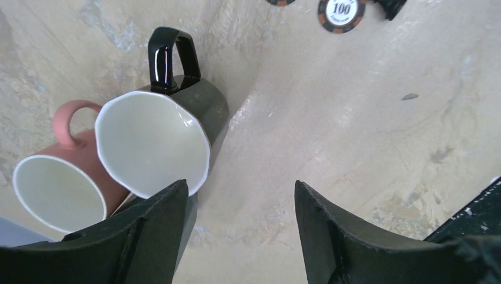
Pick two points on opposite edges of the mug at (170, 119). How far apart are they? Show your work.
Real span: about 11.0 cm
Opposite edges: (125, 186), (200, 75)
Apparent span = sqrt((200 - 125)^2 + (186 - 75)^2) = 134 px
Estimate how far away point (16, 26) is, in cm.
25.9
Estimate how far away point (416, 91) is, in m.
0.244
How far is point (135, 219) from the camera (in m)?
0.087
